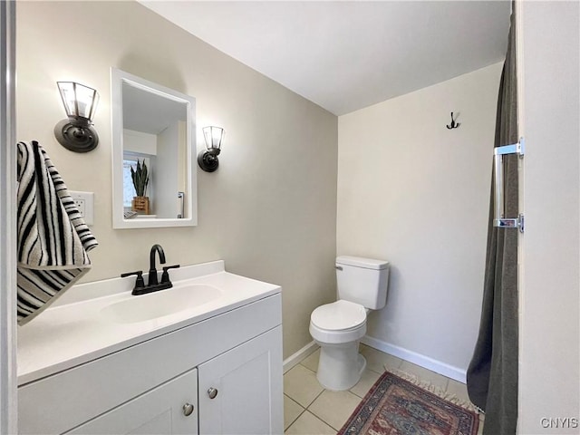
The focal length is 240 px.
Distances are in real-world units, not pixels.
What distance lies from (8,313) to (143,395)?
1.87 feet

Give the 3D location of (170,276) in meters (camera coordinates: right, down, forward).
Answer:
(-0.60, 0.30, 1.19)

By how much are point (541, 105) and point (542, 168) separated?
12 centimetres

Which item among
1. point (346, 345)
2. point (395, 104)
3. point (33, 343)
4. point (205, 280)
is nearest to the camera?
point (33, 343)

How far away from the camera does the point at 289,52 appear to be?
143 cm

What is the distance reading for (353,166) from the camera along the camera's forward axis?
2.20 m

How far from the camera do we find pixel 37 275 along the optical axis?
0.61m

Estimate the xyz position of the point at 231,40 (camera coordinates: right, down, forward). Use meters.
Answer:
(-0.33, -1.00, 1.34)

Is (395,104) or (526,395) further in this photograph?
(395,104)

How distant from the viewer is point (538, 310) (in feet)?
1.51

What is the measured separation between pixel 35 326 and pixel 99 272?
0.29 metres

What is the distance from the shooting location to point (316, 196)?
6.82ft

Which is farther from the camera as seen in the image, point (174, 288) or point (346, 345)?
point (346, 345)

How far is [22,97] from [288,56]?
1.27 m

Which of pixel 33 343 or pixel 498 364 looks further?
pixel 498 364

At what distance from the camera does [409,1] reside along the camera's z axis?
1095 millimetres

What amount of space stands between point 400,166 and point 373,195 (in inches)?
12.3

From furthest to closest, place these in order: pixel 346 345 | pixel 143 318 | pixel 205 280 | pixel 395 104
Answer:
pixel 395 104 → pixel 346 345 → pixel 205 280 → pixel 143 318

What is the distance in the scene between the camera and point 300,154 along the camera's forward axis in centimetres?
192

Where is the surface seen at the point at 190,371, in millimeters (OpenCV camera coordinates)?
(-334, 517, 797)

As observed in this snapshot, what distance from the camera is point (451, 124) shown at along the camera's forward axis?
1686 mm

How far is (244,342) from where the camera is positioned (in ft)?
3.14

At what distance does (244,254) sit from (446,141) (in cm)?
165
